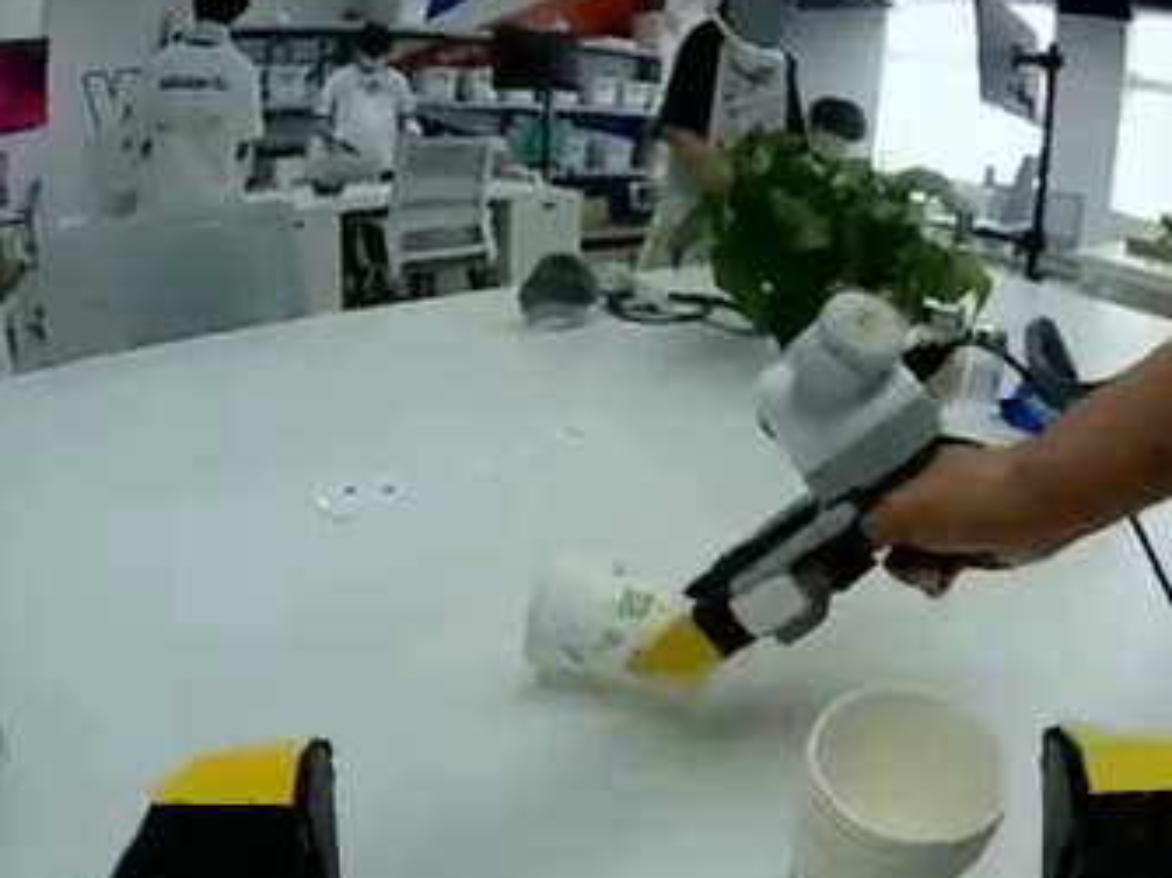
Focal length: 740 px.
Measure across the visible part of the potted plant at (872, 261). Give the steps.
Physical size ~ 39.0 cm
Edge pixels: (690, 214), (988, 292)
Size in the image = sqrt((988 - 690)**2 + (292 - 214)**2) = 308 px
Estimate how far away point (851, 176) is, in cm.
86.6
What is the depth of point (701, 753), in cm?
35.1
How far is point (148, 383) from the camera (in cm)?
75.8
